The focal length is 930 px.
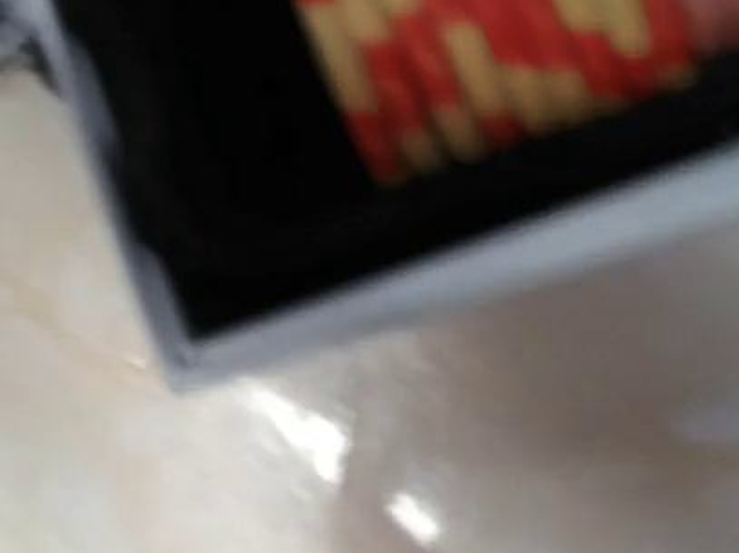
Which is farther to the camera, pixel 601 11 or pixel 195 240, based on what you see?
pixel 195 240

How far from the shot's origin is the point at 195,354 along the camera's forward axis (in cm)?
9.9

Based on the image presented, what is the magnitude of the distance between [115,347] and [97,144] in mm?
49

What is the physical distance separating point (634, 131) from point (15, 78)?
0.10m

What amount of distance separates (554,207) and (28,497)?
10.8 cm

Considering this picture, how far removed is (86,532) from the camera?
0.15 m

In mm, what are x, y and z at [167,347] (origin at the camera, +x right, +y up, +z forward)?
(-22, -8, 100)

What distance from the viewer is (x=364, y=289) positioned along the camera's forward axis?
9.2cm

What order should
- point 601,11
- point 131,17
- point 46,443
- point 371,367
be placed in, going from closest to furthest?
point 601,11
point 131,17
point 371,367
point 46,443

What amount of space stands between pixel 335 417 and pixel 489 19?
0.07 metres

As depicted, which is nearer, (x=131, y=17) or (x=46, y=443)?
(x=131, y=17)

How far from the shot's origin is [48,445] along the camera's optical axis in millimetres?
147

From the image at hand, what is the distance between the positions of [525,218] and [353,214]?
19 millimetres

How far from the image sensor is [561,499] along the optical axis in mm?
120

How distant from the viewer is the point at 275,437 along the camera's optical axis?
0.13 meters

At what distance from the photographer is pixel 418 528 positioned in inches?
5.00

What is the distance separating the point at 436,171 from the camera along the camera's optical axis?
9.3 cm

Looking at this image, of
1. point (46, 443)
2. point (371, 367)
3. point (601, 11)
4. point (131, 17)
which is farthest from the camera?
point (46, 443)

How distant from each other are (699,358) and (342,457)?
51 millimetres

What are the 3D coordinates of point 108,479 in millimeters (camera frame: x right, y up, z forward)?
(-42, -33, 144)

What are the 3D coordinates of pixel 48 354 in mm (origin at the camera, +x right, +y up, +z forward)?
(-52, -13, 146)

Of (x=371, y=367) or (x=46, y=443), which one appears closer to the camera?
(x=371, y=367)

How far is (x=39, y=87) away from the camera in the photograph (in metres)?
0.14
